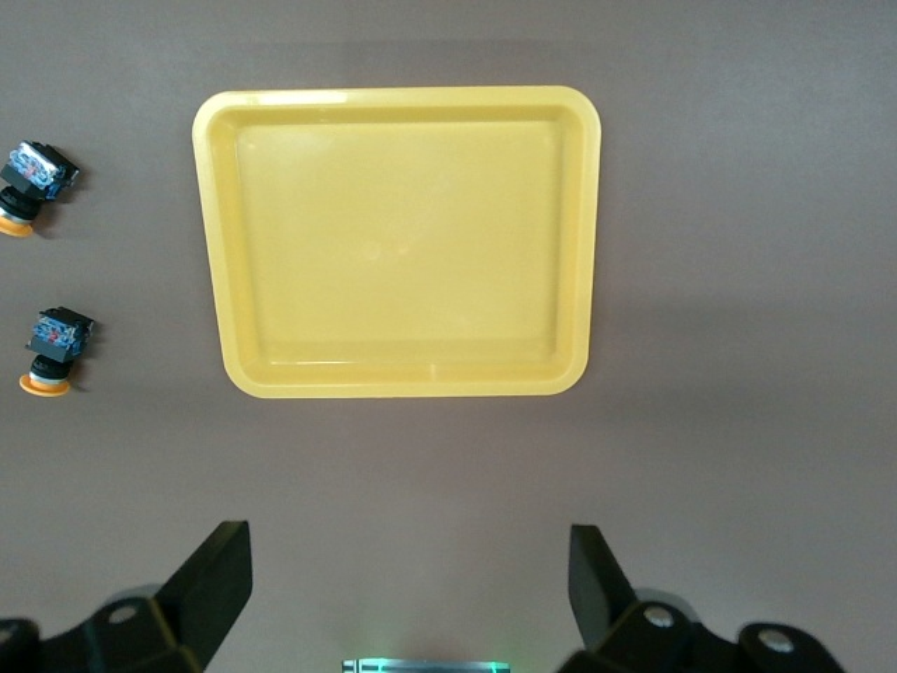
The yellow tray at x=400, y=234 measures 33.3 centimetres across.
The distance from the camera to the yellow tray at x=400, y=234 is 48.9 centimetres.
